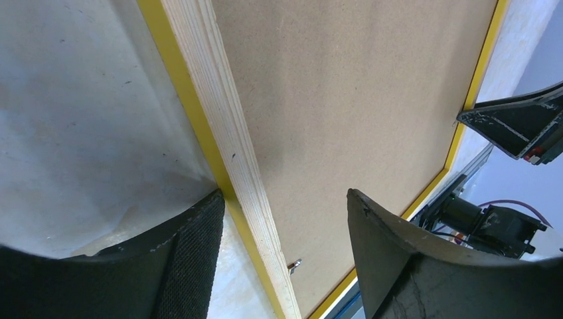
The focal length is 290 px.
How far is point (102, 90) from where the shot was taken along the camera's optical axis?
96 mm

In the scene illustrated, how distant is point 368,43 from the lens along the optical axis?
0.588ft

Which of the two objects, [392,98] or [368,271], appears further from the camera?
[392,98]

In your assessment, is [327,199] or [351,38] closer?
[351,38]

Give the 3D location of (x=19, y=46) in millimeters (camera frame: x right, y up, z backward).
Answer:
(-73, 31, -78)

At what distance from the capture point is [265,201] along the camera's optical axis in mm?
172

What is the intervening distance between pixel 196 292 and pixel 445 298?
0.080m

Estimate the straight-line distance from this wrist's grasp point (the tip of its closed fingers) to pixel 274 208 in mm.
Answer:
38

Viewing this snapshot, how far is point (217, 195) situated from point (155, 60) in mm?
63

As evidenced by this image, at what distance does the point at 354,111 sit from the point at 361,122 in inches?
0.67

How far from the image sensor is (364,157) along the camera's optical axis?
24.6 centimetres

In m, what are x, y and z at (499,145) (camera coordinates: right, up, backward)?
(0.252, 0.017, -0.335)

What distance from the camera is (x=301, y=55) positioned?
0.472 feet

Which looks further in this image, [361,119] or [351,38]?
[361,119]

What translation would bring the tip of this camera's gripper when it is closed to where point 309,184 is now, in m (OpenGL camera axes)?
(0.017, 0.002, -0.055)

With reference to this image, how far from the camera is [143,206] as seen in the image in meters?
0.126

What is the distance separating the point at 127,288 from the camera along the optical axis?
0.190 feet

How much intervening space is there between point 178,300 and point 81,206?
0.056 m

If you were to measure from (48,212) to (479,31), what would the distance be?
388 mm

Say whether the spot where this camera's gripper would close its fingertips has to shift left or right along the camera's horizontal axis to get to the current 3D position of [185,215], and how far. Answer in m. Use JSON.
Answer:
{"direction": "left", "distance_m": 0.038}

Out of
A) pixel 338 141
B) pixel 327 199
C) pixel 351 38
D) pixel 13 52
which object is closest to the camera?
pixel 13 52

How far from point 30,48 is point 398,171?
315mm

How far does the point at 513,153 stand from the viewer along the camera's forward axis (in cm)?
32.4

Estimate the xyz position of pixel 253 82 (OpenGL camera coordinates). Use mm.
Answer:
(-15, 35, -131)

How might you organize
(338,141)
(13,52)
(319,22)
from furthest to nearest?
(338,141), (319,22), (13,52)

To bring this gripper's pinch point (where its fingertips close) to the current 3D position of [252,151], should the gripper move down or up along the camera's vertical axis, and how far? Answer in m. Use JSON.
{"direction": "up", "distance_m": 0.023}

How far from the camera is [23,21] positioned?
0.076m
